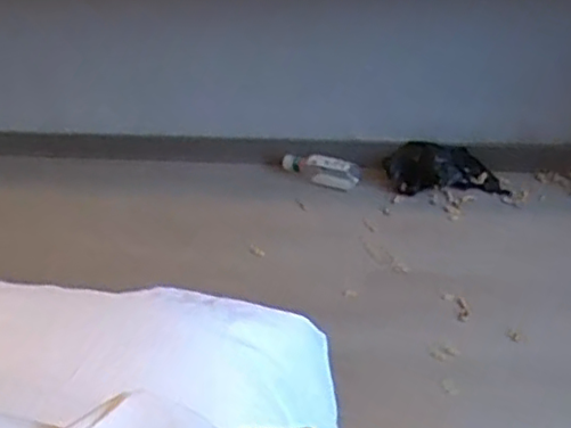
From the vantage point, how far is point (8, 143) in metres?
2.015

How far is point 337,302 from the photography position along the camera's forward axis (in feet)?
4.907

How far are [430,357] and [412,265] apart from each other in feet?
0.839

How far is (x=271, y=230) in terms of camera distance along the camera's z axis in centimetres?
166.9

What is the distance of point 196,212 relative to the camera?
1.654 m

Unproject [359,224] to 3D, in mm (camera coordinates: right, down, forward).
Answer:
(169, 25, 1675)

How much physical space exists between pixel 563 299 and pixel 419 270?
288 millimetres

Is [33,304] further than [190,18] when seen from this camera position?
No

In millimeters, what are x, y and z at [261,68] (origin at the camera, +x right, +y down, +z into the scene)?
(-52, -319, 1647)

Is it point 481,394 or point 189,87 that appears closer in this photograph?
point 481,394

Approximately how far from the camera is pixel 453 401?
4.127ft

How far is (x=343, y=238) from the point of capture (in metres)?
1.660

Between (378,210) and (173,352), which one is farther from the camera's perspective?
(378,210)

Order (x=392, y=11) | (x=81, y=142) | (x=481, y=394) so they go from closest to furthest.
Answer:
1. (x=481, y=394)
2. (x=392, y=11)
3. (x=81, y=142)

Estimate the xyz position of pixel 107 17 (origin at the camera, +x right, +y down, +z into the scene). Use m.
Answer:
(-0.376, -0.415, 1.592)

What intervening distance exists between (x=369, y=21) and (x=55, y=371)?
1033 millimetres

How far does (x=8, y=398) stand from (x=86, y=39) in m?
1.233

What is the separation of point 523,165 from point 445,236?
27.8cm

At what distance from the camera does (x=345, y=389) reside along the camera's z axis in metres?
1.295

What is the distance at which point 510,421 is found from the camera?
1227mm

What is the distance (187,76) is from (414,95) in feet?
1.758

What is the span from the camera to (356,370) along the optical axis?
131.1 centimetres

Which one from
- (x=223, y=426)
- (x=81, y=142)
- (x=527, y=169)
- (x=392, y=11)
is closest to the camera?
(x=223, y=426)
